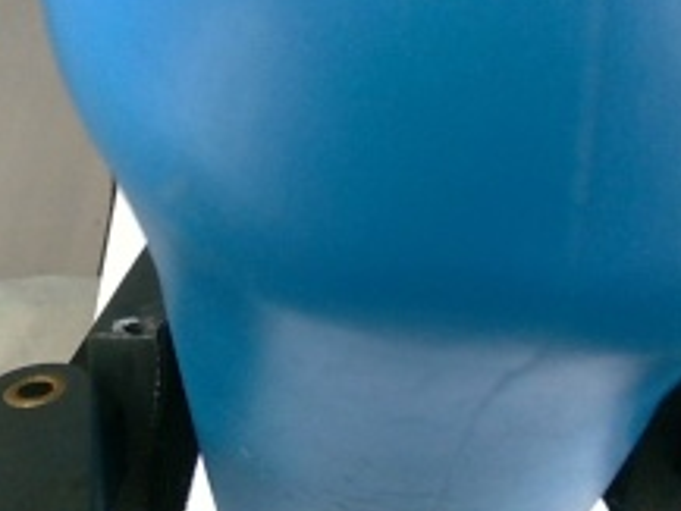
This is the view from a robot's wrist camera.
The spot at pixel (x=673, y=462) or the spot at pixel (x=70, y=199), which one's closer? The spot at pixel (x=673, y=462)
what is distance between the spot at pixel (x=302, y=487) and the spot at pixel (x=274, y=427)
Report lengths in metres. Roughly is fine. About 0.01 m
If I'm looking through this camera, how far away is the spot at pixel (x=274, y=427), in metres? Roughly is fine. About 0.06 m
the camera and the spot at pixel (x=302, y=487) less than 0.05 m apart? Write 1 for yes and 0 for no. 0
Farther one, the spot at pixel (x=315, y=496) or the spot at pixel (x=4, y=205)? The spot at pixel (x=4, y=205)
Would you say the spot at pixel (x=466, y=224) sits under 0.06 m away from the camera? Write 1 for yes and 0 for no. 1
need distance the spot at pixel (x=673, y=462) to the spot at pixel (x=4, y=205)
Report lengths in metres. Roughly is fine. About 1.23 m
